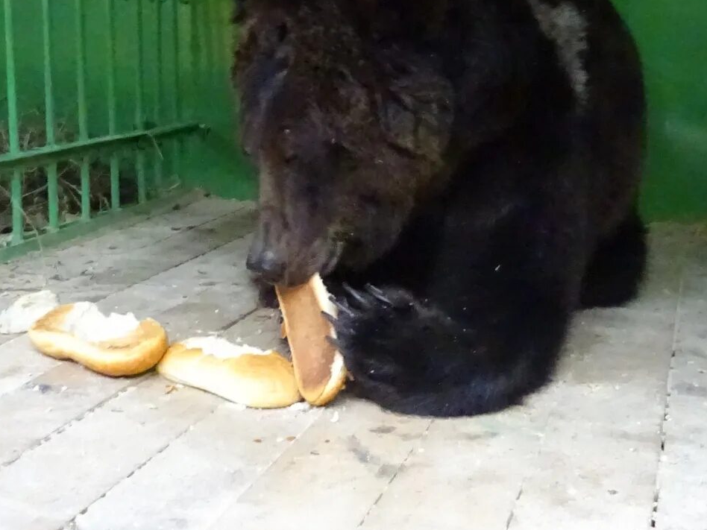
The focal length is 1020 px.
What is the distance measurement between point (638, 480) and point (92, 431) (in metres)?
0.89

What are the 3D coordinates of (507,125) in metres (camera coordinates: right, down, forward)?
(0.33, -0.30, 2.14)

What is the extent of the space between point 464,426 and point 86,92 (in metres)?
2.12

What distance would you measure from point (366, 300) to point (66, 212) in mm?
1741

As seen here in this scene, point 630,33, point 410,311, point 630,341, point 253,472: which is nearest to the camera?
point 253,472

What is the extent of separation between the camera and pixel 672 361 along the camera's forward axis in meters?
2.17

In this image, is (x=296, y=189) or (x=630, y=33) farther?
(x=630, y=33)

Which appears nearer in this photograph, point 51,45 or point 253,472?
point 253,472

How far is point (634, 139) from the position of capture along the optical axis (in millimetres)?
2680

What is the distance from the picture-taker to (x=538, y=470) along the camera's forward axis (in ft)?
5.36

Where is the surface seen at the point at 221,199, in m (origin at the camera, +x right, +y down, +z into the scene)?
(-0.49, -0.24, 3.76)

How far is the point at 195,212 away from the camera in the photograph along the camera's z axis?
3.54 m

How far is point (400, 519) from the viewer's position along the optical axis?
1.47 meters

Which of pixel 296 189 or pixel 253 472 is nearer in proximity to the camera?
pixel 253 472

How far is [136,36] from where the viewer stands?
344 centimetres

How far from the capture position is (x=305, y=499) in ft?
5.00

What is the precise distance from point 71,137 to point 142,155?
0.25 m

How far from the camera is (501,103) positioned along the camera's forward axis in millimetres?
2102

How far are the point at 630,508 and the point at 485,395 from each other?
392 mm

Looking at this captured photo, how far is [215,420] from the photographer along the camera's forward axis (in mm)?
1818

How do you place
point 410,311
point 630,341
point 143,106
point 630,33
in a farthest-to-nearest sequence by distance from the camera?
point 143,106 → point 630,33 → point 630,341 → point 410,311

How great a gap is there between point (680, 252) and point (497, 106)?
1.30 meters

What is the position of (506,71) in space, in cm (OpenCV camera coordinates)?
(32, -40, 210)
